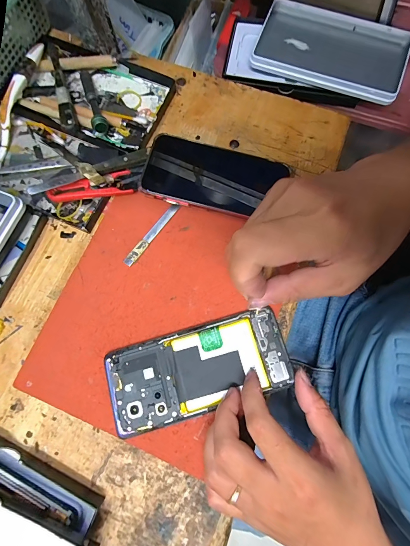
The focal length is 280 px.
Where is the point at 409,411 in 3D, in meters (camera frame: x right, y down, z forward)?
(0.188, 0.127, 0.261)

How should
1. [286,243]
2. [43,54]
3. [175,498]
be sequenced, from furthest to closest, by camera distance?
[43,54] → [175,498] → [286,243]

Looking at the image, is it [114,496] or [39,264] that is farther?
[39,264]

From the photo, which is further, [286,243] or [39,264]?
[39,264]

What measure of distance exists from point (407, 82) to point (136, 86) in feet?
1.168

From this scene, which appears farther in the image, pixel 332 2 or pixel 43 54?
pixel 332 2

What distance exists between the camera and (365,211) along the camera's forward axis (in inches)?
6.07

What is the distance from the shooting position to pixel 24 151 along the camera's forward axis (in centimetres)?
31.3

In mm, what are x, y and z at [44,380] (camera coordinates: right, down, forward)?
(-147, 97, 266)

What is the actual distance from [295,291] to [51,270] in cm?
24.1

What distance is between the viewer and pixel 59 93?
305 mm

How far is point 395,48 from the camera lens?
342 mm

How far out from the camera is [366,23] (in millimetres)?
333

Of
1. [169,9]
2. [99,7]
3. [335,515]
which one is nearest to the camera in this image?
[335,515]

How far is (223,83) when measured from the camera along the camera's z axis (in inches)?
13.14

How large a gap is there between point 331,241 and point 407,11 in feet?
1.551

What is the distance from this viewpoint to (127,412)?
25.2 cm

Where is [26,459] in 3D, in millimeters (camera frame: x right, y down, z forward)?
(-150, 156, 247)

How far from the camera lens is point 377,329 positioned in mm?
314

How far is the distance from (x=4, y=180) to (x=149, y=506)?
1.136 ft

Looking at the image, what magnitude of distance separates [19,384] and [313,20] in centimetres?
53.7

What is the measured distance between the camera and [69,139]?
314 mm

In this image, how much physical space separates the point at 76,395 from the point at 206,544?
0.163 metres
